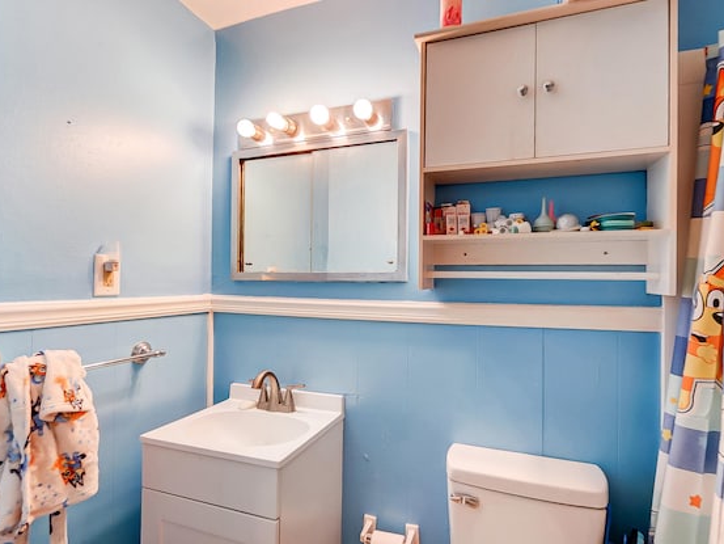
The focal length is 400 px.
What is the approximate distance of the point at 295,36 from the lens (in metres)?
1.61

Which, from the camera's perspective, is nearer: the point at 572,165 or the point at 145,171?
the point at 572,165

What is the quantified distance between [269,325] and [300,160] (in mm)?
683

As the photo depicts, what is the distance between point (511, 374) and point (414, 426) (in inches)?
15.2

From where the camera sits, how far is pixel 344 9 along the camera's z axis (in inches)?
60.4

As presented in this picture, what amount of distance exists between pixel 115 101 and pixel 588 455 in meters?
1.90

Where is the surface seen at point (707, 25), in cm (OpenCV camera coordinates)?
(99, -70, 114)

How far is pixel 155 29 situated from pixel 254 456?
1.54 metres

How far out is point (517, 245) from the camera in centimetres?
130

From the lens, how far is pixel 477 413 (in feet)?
4.40

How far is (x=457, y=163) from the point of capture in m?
1.19

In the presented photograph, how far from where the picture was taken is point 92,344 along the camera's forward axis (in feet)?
4.09

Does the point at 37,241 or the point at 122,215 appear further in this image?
the point at 122,215

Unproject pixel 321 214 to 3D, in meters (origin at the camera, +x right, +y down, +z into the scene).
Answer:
(-0.16, -0.23, 1.57)

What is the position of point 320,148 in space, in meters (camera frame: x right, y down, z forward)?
(-0.16, -0.48, 1.56)

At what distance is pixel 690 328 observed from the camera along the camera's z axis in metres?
1.00

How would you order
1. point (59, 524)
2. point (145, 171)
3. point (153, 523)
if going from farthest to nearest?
point (145, 171)
point (153, 523)
point (59, 524)

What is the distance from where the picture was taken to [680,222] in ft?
3.58

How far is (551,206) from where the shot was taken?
1.25 meters

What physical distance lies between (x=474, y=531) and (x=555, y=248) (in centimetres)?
88

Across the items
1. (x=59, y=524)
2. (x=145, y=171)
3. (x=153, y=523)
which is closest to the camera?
(x=59, y=524)

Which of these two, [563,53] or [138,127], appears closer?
[563,53]

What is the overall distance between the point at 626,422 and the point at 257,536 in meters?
1.12
